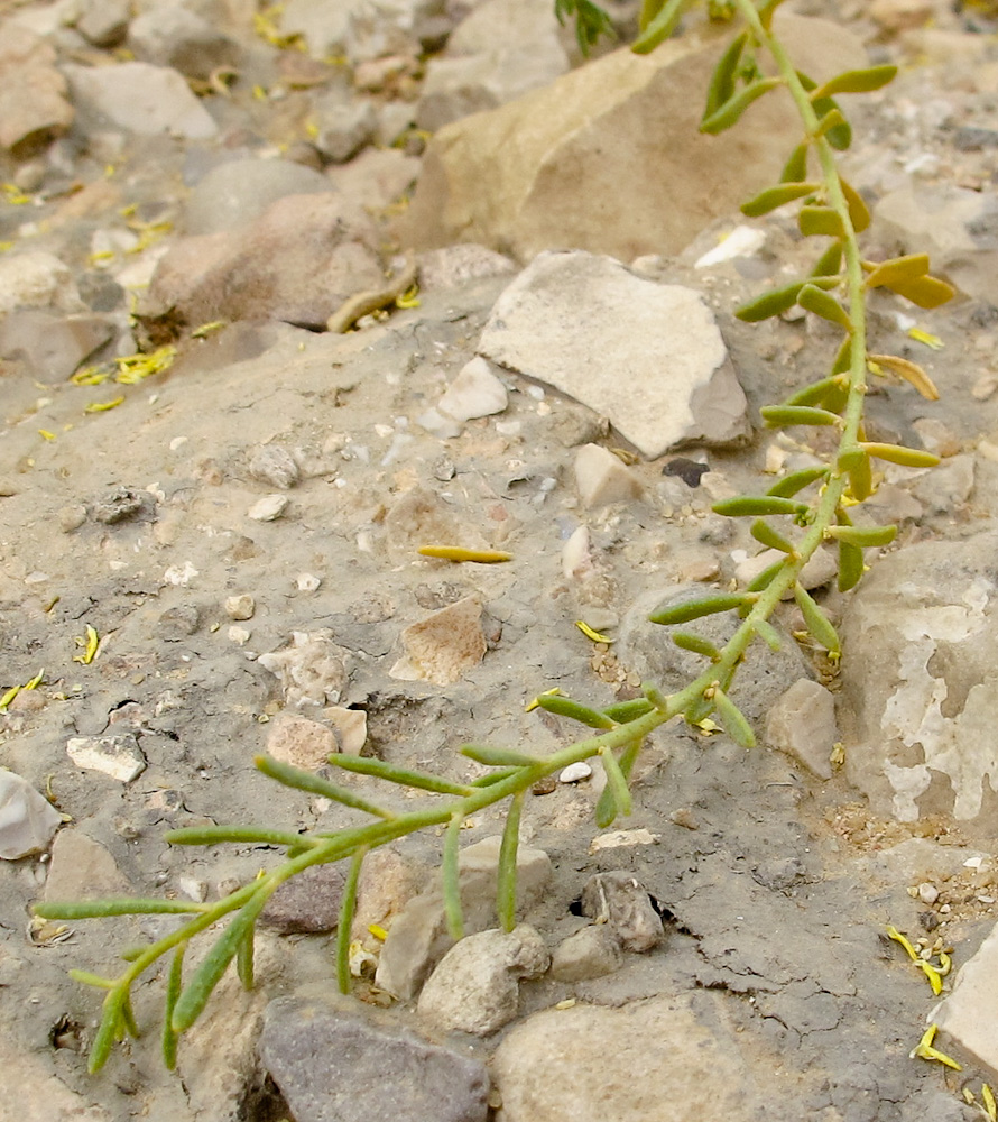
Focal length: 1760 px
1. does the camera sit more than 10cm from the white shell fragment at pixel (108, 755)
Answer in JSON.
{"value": true}
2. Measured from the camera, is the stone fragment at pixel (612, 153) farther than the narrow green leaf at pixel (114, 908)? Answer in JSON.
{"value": true}
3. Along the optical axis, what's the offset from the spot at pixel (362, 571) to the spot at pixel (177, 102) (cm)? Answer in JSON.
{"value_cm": 13.6}
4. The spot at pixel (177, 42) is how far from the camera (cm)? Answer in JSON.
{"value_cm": 37.9}
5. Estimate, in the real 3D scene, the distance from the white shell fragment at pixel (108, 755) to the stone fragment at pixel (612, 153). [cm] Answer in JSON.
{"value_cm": 14.8}
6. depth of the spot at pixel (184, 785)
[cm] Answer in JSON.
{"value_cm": 20.2}
